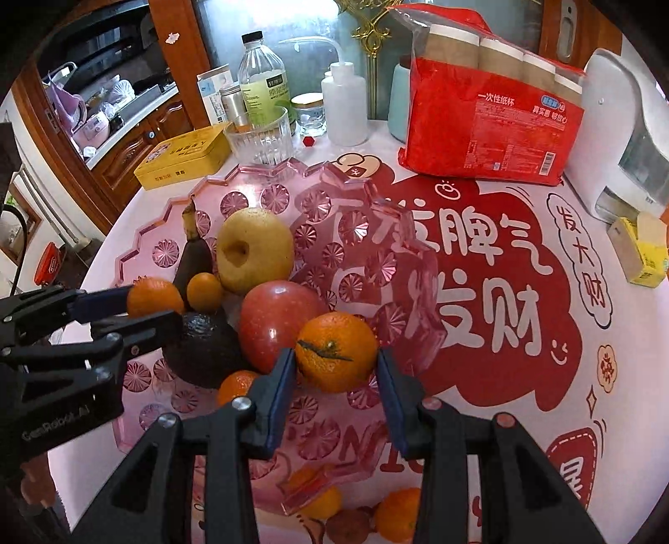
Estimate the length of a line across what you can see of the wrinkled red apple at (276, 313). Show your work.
Actual size ≈ 5.6 cm
Edges: (242, 350), (303, 286)
Size in pixels = √((303 − 242)² + (350 − 286)²) = 88 px
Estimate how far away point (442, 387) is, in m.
0.18
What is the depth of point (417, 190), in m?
0.28
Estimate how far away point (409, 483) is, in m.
0.14
